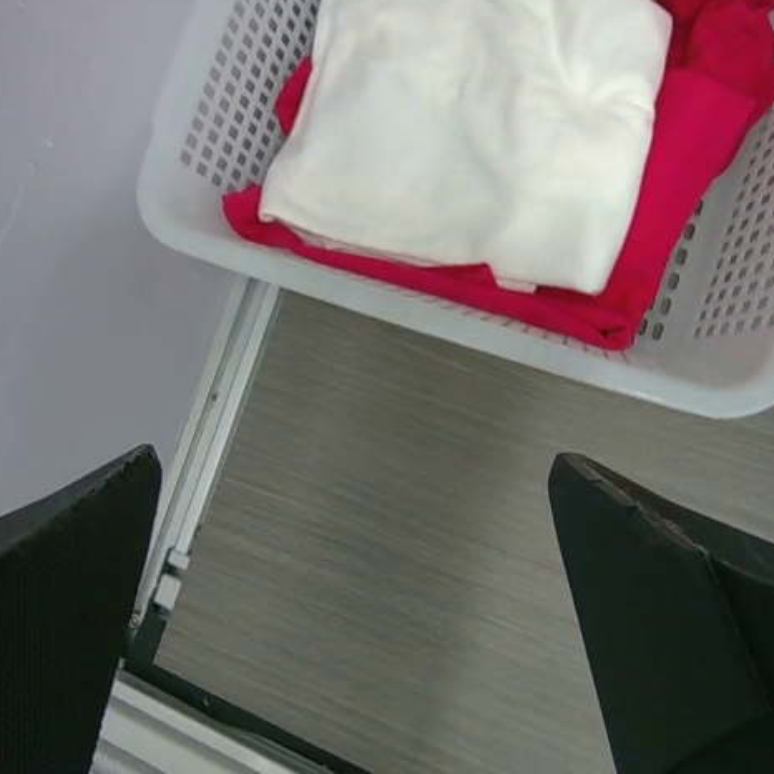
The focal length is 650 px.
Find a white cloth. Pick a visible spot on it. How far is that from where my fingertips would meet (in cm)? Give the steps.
Where the fingertips would meet: at (360, 459), depth ≈ 14.9 cm
White cloth: at (475, 125), depth ≈ 36.3 cm
Ahead = object depth − fingertip depth = 36.3 − 14.9 = 21.4 cm
Right of the fingertips ≈ 5.9 cm
Down from the fingertips ≈ -16.0 cm
Distance = √(ahead² + right² + down²) = √(21.4² + 5.9² + (-16.0)²) = 27.4 cm
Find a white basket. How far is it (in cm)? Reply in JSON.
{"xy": [759, 274], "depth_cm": 31.8}
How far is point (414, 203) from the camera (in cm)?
38.1
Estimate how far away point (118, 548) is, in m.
0.12
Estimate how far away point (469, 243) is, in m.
0.37
